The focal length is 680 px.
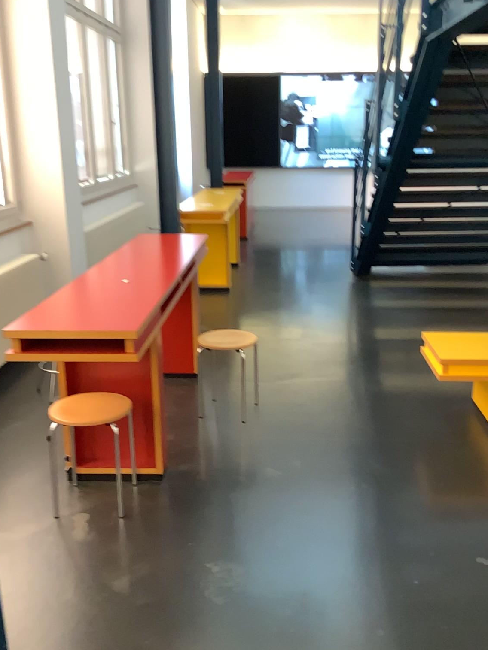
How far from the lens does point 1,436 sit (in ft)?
12.2

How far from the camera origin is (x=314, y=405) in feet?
13.4

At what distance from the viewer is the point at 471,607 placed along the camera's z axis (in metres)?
2.34

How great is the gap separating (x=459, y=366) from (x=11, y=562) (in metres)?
2.37

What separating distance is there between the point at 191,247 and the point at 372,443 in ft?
5.36

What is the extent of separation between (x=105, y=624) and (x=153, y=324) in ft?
3.60

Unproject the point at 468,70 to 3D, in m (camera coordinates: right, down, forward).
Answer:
(1.50, -1.70, 4.53)

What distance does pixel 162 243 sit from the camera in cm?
427

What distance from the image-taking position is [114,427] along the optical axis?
327 centimetres

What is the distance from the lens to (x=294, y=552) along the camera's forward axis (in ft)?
8.78

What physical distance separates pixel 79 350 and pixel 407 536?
151 cm

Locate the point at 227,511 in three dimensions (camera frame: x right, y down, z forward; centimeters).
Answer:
(-7, 81, 299)

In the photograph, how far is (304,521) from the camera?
2.90 meters

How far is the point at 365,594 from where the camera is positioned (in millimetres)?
2424

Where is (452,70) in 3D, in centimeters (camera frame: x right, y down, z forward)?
(140, -171, 457)

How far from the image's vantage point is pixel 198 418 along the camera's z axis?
156 inches

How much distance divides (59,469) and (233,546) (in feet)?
3.56
